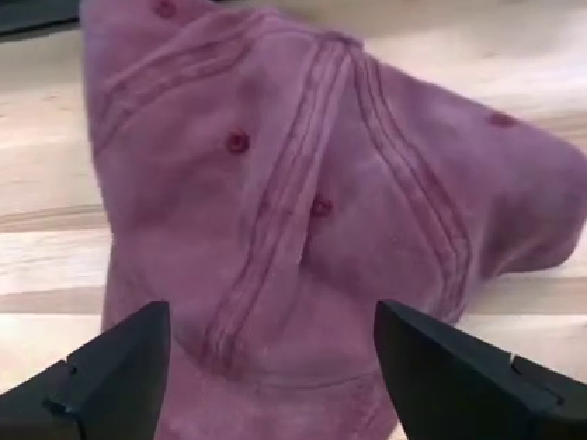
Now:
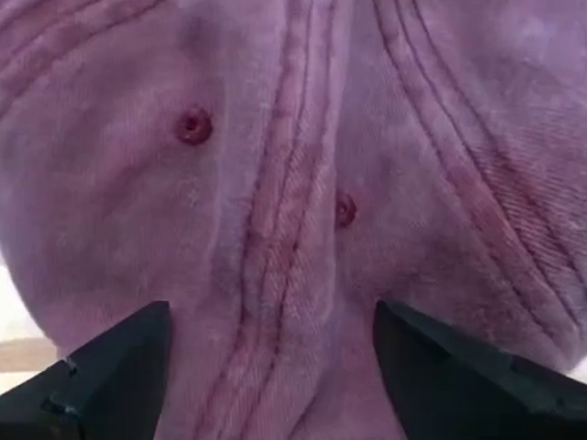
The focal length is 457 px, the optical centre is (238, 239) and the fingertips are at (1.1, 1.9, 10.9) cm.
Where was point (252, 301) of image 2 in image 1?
[257, 247]
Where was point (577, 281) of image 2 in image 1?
[466, 247]
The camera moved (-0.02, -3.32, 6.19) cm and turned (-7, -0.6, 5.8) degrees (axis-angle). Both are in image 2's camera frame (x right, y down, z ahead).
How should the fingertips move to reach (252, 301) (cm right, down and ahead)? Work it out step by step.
Same point in image 1: (257, 247)
Lens distortion: small
With the camera's turn undone = (257, 247) rotated by (7, 0.6, -5.8) degrees = (260, 189)
Shift in y = 189 - 301 = -112 px
Pixels from centre = 189 - 239 = -50 px
Depth = (focal length × move down - pixels from centre × move ahead) / shift = (457 × (-3.32) - (-50) × 6.19) / (-112) = (-1517.24 - (-309.5)) / (-112) = -1207.74 / (-112) = 10.8 cm
Right of the camera = (x - centre x) × depth / focal length = (252 - 238) × 10.8 / 457 = 0.3 cm
Down from the camera = (y - centre y) × depth / focal length = (301 - 239) × 10.8 / 457 = 1.5 cm
Offset = (right, down, depth) - fingertips = (0.3, 1.5, 10.8) - (1.1, 1.9, 10.9) = (-0.8, -0.4, -0.1) cm
Is that point where the fingertips would close? yes
